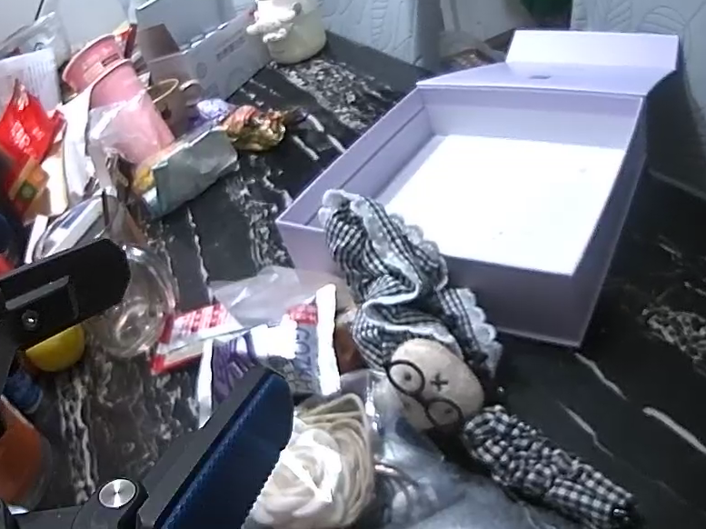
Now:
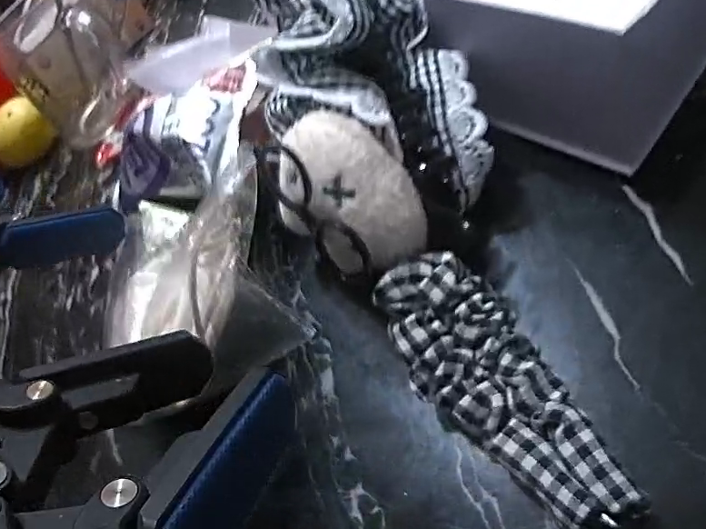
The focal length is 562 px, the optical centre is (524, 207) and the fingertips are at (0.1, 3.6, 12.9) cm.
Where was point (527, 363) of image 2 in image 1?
[557, 450]
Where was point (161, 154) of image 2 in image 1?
[265, 368]
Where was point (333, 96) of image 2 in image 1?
[419, 329]
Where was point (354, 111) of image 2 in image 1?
[435, 337]
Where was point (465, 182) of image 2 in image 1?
[489, 366]
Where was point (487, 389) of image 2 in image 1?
[540, 467]
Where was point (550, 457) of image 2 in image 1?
[583, 490]
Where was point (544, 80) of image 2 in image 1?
[518, 300]
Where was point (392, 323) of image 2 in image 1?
[477, 447]
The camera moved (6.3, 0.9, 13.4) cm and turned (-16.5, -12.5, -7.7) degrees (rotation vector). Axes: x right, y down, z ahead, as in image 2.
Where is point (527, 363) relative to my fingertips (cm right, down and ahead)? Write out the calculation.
Same point in image 1: (557, 450)
Lens distortion: noticeable, but triangulation still works here
Without the rotation = (557, 450) rotated by (16.5, 12.5, 7.7) degrees = (655, 289)
Shift in x = 655 - 527 = 128 px
Pixels from centre = 655 - 524 = 131 px
Depth = (focal length · move right - pixels from centre · move ahead) / shift = (562 · 6.3 - 131 · 13.4) / 128 = (3540.6 - 1755.4) / 128 = 1785.2 / 128 = 13.9 cm
Right of the camera = (x - centre x) · depth / focal length = (527 - 524) · 13.9 / 562 = 0.1 cm
Down from the camera = (y - centre y) · depth / focal length = (363 - 207) · 13.9 / 562 = 3.9 cm
From the fingertips = (right, down, depth) - fingertips = (0.1, 3.9, 13.9) - (0.1, 3.6, 12.9) = (0.0, 0.3, 1.0) cm
Between the fingers? maybe
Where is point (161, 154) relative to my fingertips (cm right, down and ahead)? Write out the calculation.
Same point in image 1: (265, 368)
Lens distortion: too large to triangulate
Estimated depth ≈ 19.8 cm
Right of the camera ≈ -15.1 cm
Down from the camera ≈ -2.2 cm
From the fingertips = (right, down, depth) - fingertips = (-15.1, -2.2, 19.8) - (0.1, 3.6, 12.9) = (-15.2, -5.8, 6.9) cm
Between the fingers? no
